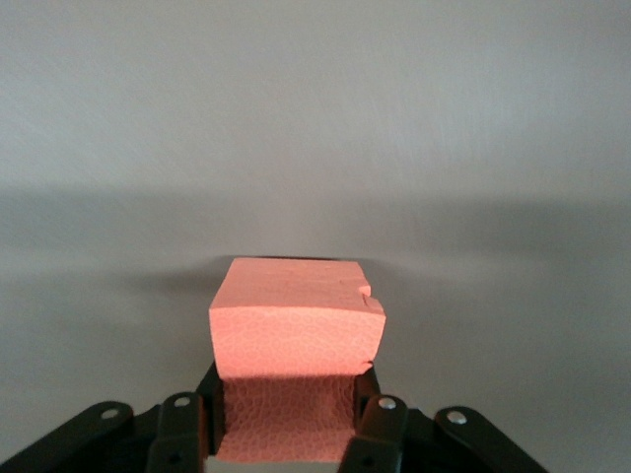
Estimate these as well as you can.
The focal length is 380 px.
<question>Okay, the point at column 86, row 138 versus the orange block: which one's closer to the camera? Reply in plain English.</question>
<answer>The orange block, by the look of it.</answer>
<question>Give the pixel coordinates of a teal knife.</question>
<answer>There isn't a teal knife in this view.</answer>
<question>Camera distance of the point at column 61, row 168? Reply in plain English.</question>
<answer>Somewhere near 18.6 cm.</answer>
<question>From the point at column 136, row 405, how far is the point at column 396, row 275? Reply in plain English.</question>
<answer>~15.9 cm</answer>
